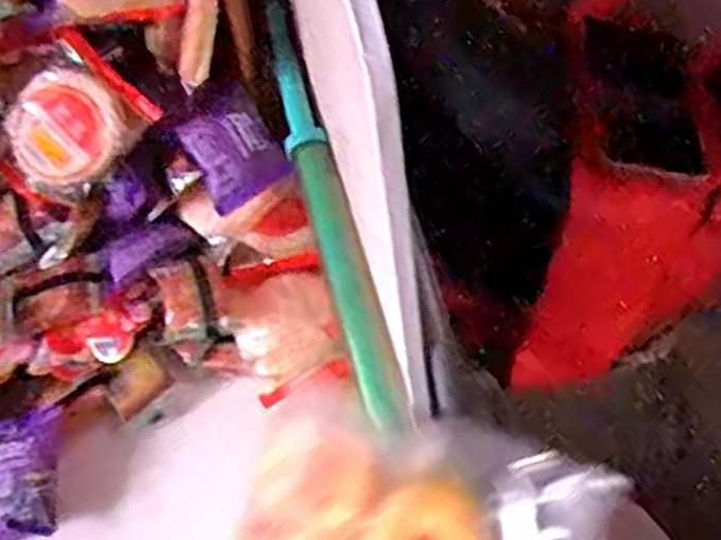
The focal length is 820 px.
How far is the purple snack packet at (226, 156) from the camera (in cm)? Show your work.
Edges: (199, 92), (263, 193)
Physical size ≈ 8.7 cm
Size in pixels = √((263 − 199)² + (193 − 92)²) = 120 px
Distance from the camera = focal length × physical size ÷ size in pixels = 820 × 8.7 ÷ 120 = 59.4 cm
